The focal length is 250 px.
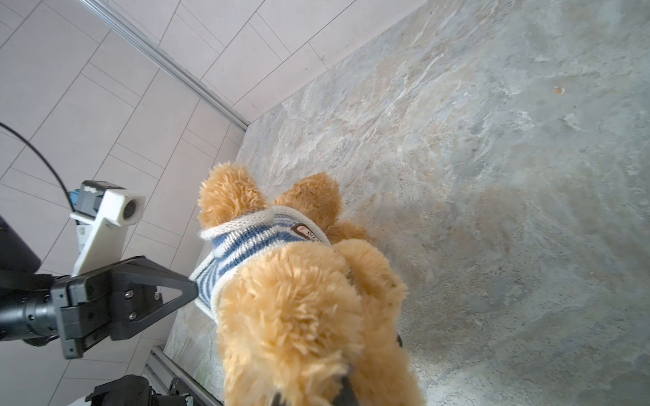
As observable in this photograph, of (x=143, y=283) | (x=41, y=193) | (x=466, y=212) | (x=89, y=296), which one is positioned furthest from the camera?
(x=41, y=193)

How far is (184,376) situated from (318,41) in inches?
30.49

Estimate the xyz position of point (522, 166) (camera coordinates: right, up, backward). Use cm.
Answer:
(19.8, 3.3, -26.6)

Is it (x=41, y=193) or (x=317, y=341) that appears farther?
(x=41, y=193)

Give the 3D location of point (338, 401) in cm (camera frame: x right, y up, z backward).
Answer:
(0.4, -5.0, -6.5)

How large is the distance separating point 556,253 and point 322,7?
59.8 cm

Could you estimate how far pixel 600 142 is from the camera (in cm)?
23.6

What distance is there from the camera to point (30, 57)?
21.83 inches

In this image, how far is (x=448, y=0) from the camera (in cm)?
46.0

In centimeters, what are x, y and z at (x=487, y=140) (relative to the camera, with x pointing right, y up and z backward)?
(18.4, 6.5, -30.1)

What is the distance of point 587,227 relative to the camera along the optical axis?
216mm

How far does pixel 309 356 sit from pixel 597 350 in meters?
0.23

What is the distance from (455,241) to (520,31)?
0.27 m

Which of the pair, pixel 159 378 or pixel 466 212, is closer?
pixel 466 212

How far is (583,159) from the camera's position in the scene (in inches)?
9.38

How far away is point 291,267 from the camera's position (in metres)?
0.09

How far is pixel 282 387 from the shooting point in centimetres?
6.6

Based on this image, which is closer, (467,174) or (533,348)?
(533,348)

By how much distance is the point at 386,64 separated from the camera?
0.50 metres

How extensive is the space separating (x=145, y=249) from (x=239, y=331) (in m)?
0.76

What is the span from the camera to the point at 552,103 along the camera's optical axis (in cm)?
27.5

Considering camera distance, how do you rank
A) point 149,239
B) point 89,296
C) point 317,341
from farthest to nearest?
point 149,239 → point 89,296 → point 317,341

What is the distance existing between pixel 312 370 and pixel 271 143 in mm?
673
